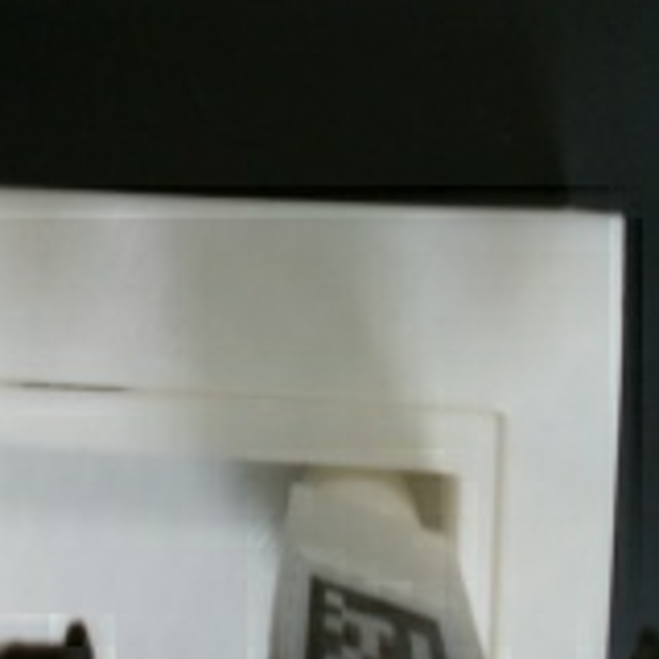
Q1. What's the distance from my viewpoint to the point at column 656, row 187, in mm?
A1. Looks like 143 mm.

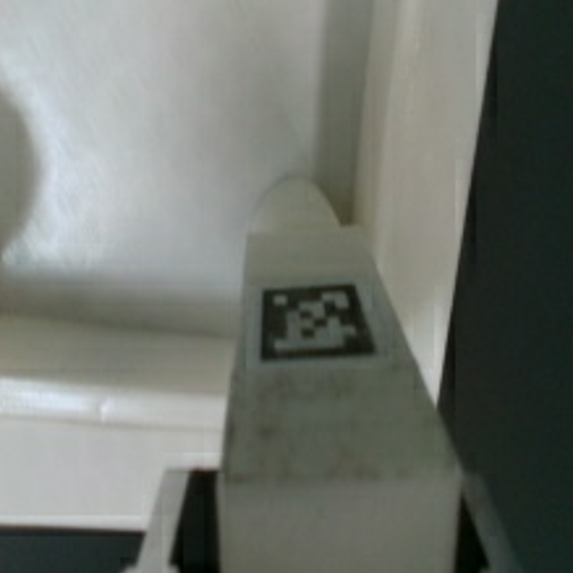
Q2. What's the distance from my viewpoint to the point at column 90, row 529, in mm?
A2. Looks like 161 mm.

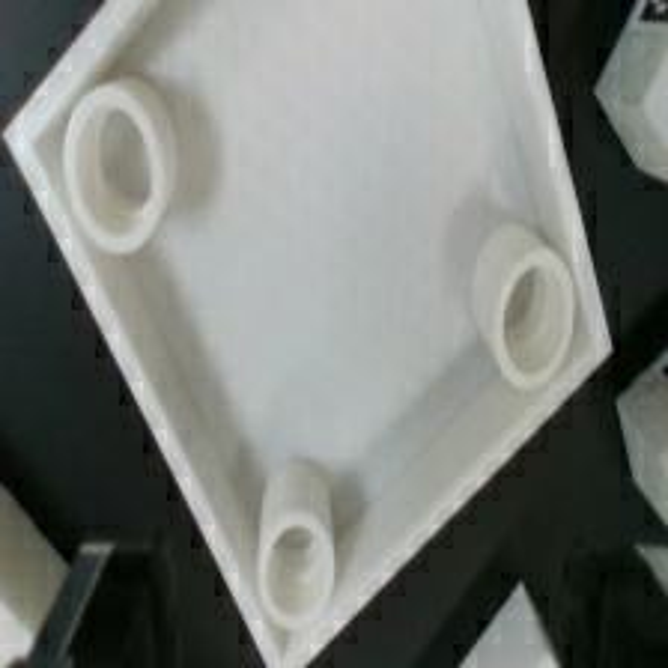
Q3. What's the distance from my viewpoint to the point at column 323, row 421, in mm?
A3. Looks like 215 mm.

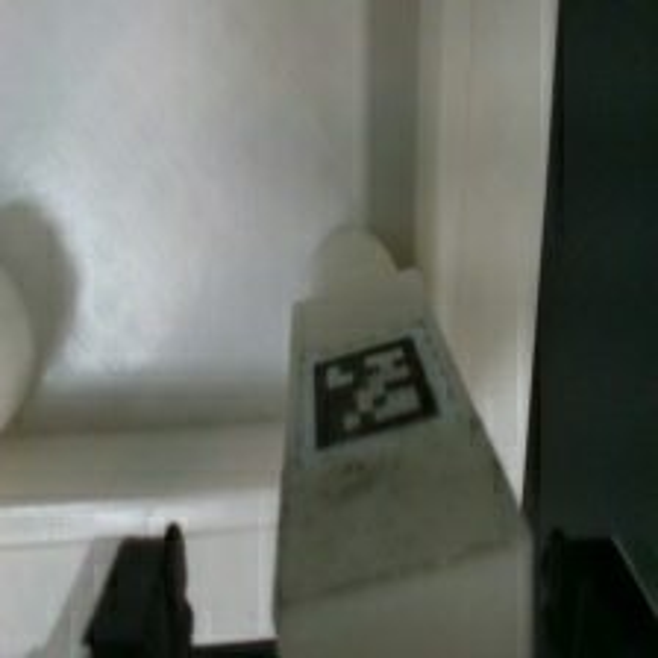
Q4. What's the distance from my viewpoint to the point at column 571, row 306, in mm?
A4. Looks like 153 mm.

